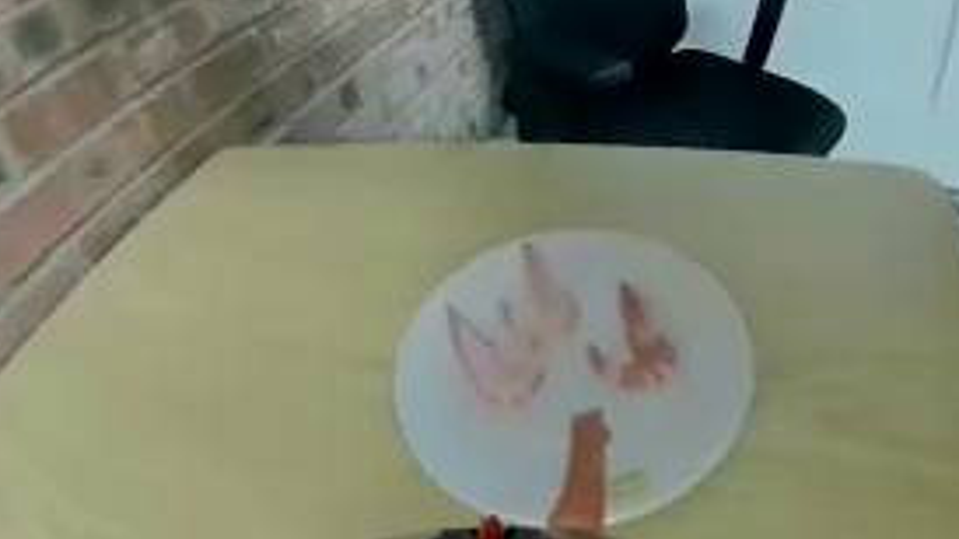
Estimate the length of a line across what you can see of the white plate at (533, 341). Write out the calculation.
True size ≈ 15.2 cm
Edge pixels: (397, 378), (750, 378)
Size in the image = 750 - 397 = 353 px
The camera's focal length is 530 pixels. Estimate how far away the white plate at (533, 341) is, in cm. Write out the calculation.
Distance = focal length * true size / size in the image = 530 * 15.2 / 353 = 22.8 cm
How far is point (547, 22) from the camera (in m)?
0.938
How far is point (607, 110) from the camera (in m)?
1.003
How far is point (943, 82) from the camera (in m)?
0.989
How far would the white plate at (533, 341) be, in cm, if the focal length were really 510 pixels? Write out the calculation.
Distance = focal length * true size / size in the image = 510 * 15.2 / 353 = 22.0 cm
